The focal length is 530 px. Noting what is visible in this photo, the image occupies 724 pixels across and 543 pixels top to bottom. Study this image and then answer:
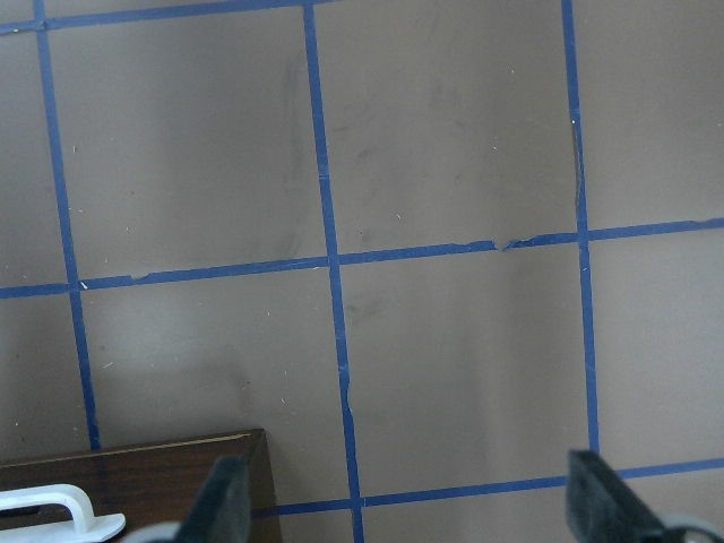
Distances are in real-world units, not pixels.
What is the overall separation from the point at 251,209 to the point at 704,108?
0.433m

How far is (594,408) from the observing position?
0.513 metres

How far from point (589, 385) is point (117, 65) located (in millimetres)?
535

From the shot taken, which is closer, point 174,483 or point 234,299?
point 174,483

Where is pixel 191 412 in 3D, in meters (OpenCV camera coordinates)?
(-0.165, 0.133, 0.504)

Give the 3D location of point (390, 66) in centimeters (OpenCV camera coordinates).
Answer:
(2.5, -18.9, 48.0)

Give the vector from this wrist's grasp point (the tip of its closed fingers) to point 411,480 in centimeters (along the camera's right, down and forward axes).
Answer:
(3.5, 14.5, 35.4)

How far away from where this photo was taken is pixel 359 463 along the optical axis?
20.15 inches

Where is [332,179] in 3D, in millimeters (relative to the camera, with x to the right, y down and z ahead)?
(-29, -87, 488)

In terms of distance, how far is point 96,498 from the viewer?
16.78 inches

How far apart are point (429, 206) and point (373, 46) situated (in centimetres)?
15.3

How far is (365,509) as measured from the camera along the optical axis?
1.692 ft

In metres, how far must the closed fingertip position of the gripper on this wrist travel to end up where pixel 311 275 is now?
0.345

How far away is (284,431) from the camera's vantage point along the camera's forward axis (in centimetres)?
50.8

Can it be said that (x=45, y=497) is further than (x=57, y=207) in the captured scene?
No

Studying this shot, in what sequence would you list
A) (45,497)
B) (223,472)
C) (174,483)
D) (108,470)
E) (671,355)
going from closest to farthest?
(223,472) → (45,497) → (174,483) → (108,470) → (671,355)

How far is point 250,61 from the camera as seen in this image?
477mm

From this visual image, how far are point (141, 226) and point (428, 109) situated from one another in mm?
287

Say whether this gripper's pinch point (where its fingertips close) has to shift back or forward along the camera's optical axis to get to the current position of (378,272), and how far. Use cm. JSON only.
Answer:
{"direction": "forward", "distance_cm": 33.6}

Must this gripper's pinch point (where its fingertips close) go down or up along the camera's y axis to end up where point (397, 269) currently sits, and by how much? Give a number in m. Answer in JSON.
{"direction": "up", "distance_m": 0.061}

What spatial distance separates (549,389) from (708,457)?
0.585 ft

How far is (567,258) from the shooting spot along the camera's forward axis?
1.637ft

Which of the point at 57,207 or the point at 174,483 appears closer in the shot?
the point at 174,483

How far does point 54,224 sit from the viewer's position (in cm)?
48.6

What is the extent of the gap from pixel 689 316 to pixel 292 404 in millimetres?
393

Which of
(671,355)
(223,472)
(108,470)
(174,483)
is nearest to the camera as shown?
(223,472)

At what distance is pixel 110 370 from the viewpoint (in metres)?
0.499
